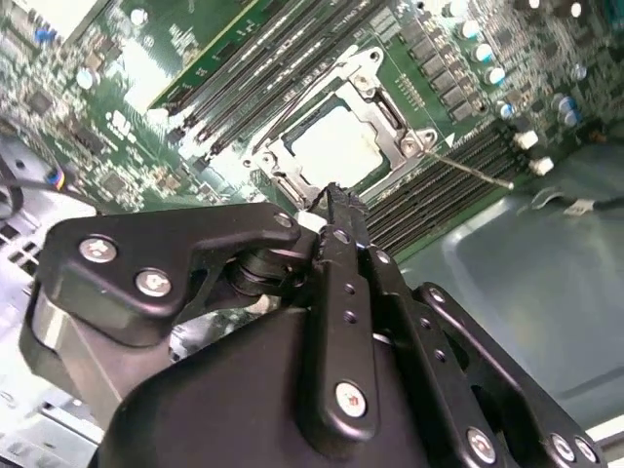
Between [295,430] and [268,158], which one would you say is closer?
[295,430]

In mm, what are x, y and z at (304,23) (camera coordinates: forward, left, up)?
(198, 3, 107)

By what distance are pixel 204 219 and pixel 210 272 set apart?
0.50 inches

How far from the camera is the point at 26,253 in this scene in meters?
0.261

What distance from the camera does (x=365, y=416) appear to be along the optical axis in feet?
0.200

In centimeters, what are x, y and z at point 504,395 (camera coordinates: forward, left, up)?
(9.3, -4.7, -4.0)

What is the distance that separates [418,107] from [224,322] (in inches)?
8.44

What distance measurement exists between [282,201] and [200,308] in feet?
0.510

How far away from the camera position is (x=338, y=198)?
0.156 meters

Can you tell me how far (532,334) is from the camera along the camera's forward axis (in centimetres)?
17.0

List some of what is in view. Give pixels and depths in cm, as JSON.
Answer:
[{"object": "locking lever", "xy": [473, 169], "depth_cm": 23.4}]

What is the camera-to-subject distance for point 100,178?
241mm

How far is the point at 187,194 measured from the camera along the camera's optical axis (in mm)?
245

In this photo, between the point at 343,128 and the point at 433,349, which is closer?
the point at 433,349

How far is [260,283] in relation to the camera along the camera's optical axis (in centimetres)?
10.8

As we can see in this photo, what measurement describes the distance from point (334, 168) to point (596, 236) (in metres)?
0.137

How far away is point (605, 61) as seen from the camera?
206 mm

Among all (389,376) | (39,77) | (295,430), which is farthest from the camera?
(39,77)
